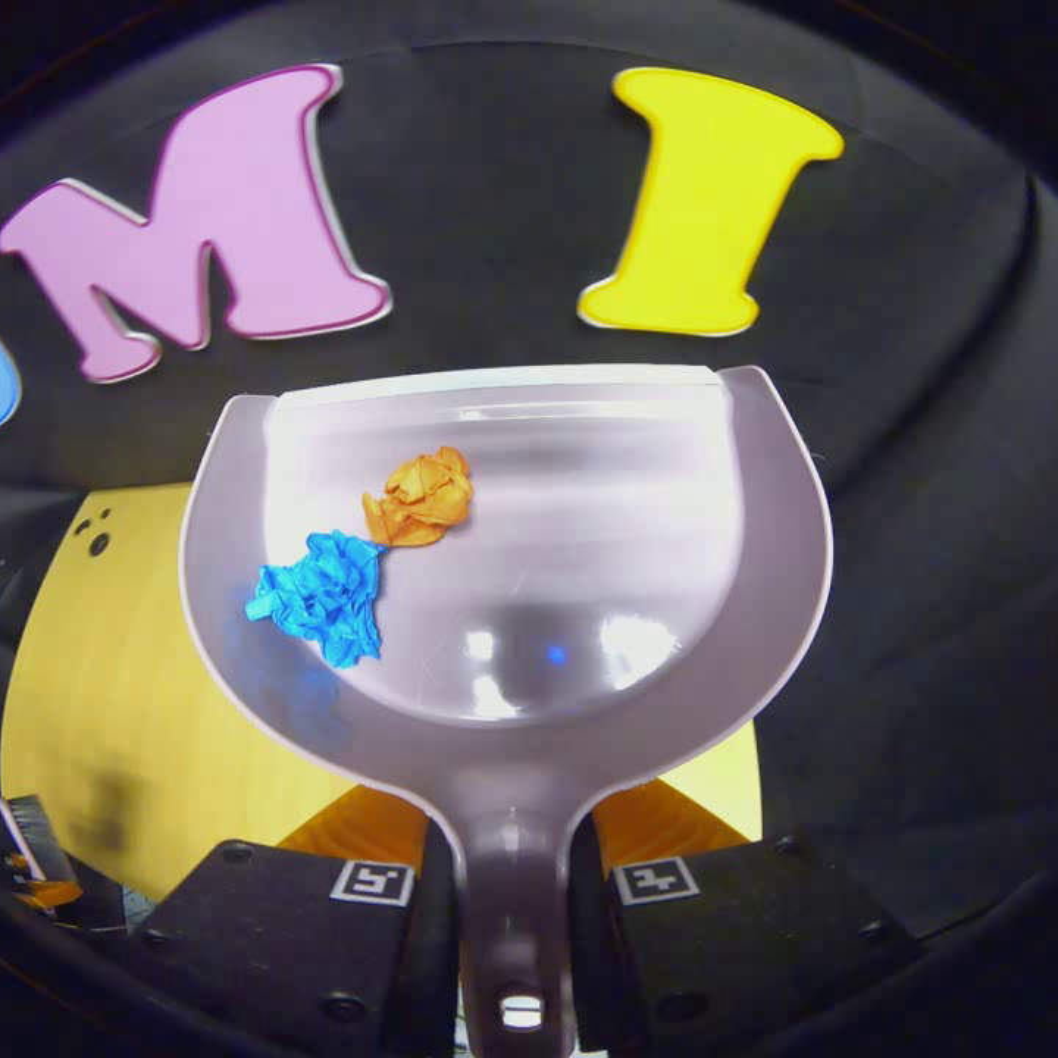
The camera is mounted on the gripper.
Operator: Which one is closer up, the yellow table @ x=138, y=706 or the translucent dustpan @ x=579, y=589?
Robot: the translucent dustpan
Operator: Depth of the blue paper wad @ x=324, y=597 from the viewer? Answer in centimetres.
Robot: about 14.3 cm
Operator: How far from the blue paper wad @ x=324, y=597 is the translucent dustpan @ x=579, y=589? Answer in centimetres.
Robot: about 8.2 cm
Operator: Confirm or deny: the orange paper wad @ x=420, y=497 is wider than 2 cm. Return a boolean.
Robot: true
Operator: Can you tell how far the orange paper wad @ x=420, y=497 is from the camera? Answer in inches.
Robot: about 5.8 in
